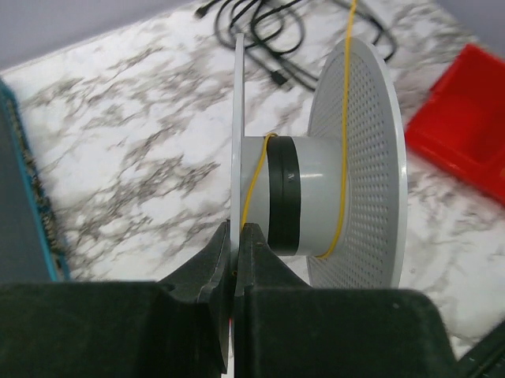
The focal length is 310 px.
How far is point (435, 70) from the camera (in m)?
0.55
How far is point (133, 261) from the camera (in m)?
0.40
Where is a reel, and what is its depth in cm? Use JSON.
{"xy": [295, 204], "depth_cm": 17.6}
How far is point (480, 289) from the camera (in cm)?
40.2
